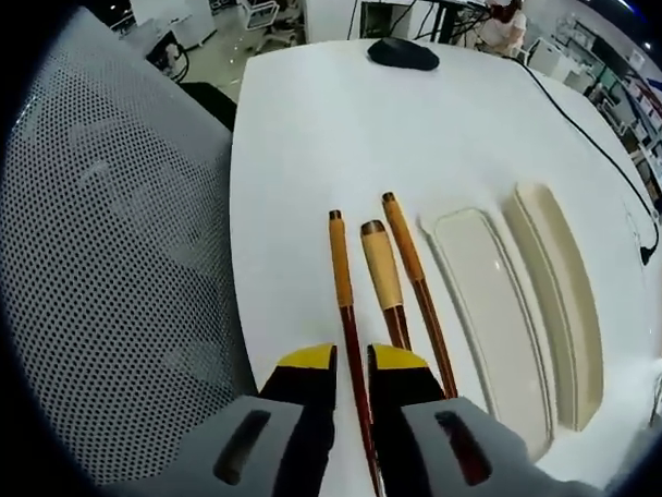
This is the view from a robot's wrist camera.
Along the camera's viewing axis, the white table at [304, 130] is 183 mm out.
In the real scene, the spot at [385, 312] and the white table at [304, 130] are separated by 161 mm, point to point.
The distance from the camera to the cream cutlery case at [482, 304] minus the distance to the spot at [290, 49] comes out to -142 mm.
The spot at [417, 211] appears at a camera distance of 149 mm.
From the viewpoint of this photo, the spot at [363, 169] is 164 mm away.
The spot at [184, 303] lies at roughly 132 mm from the camera.
